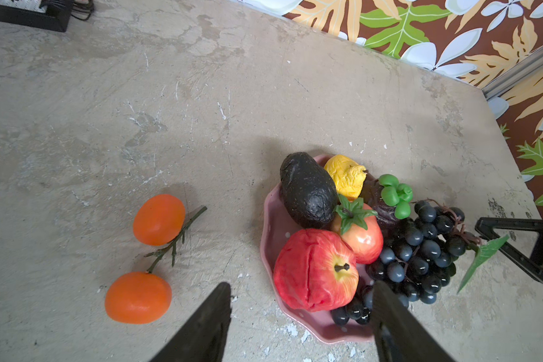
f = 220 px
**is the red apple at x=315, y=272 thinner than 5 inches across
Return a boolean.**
true

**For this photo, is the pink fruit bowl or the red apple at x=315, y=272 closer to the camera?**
the red apple

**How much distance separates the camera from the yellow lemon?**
9.8 inches

